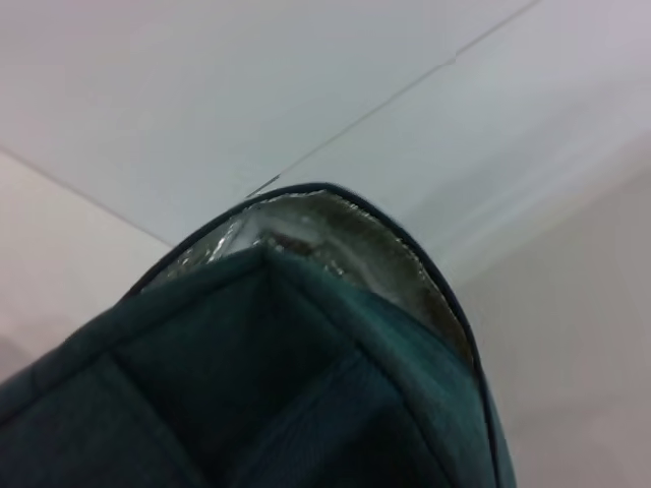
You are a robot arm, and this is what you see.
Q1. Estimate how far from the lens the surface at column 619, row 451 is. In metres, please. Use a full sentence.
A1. From where the picture was taken, the surface at column 619, row 451 is about 1.483 m away.

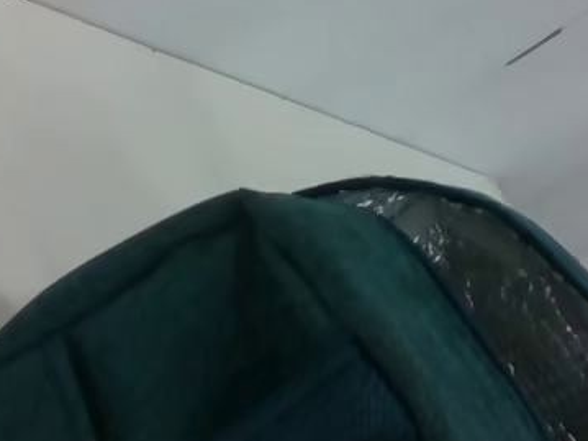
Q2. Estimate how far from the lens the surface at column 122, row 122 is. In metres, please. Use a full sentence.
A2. From where the picture was taken, the surface at column 122, row 122 is about 0.480 m away.

